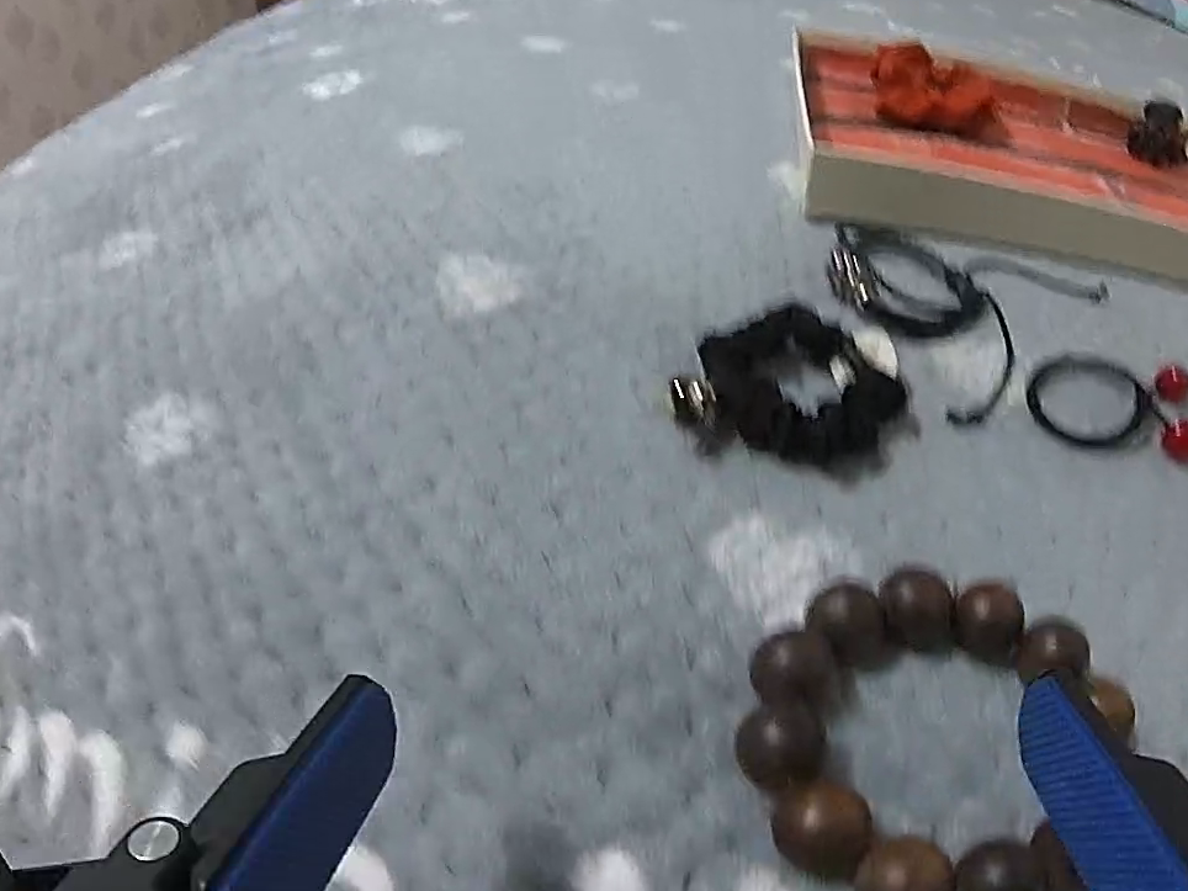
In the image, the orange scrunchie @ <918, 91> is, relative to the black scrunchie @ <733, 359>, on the right.
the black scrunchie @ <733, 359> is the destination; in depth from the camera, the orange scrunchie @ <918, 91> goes closer
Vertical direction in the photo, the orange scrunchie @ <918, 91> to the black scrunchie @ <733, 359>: down.
